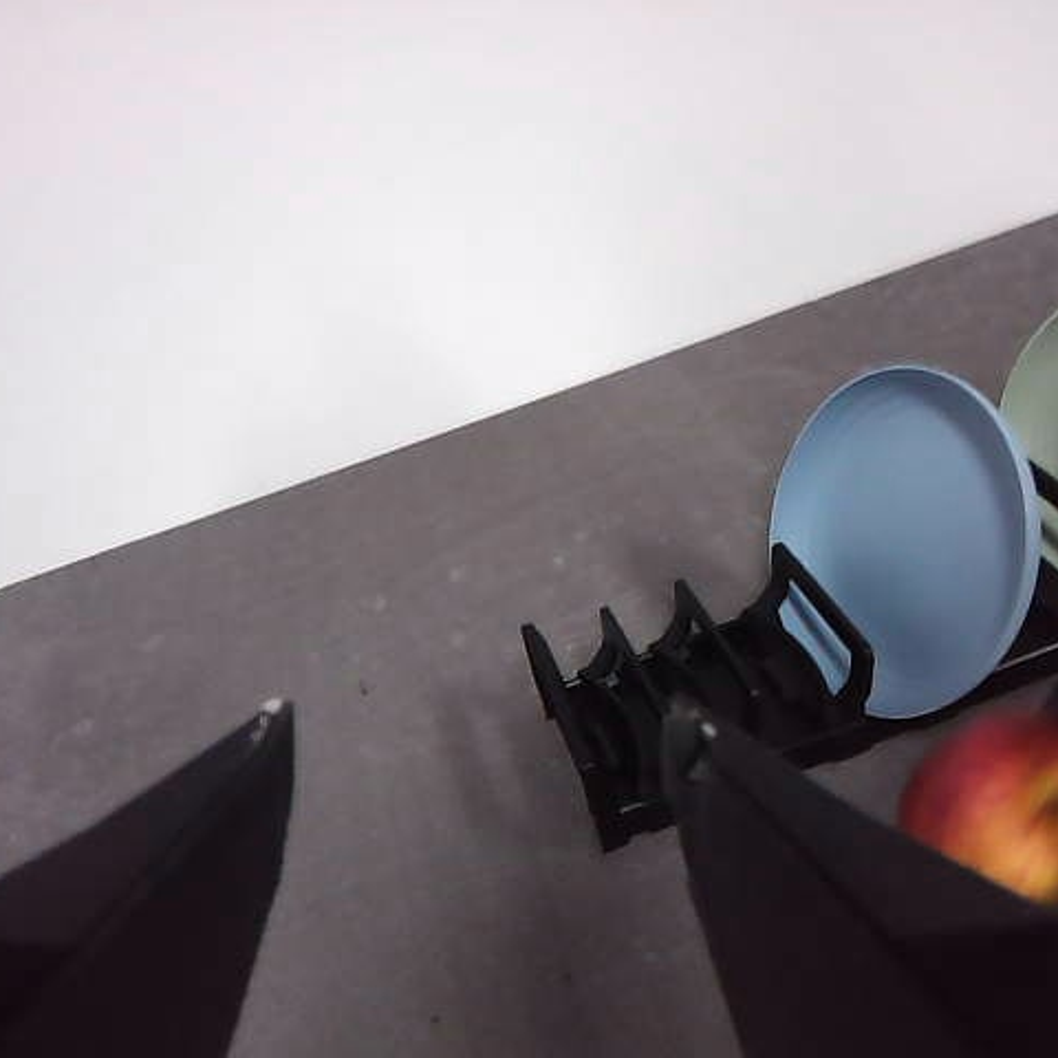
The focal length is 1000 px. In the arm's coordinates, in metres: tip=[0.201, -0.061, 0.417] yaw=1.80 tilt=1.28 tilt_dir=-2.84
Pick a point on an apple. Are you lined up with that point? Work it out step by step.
Apple: pixel (1021, 803)
Where the gripper would land if lowered straight down: below the image
Error right in the image ≈ 0.154 m
Error up in the image ≈ 0.152 m
Image right, in the arm's axes = (cos(yaw), sin(yaw)) = (cos(1.80), sin(1.80)) = (-0.227, 0.974)
Image up, in the arm's axes = (-sin(yaw), cos(yaw)) = (-0.974, -0.227)
Move = error right * image right + error up * image up = 0.154 * (-0.227, 0.974) + 0.152 * (-0.974, -0.227) = (-0.183, 0.115) m
Goal = tip + move = (0.201, -0.061) + (-0.183, 0.115) = (0.018, 0.054) m
Length of the move = sqrt((-0.183)^2 + 0.115^2) = 0.216 m
Lined up (within 0.02 m)? 0.216 >= 0.02, so no
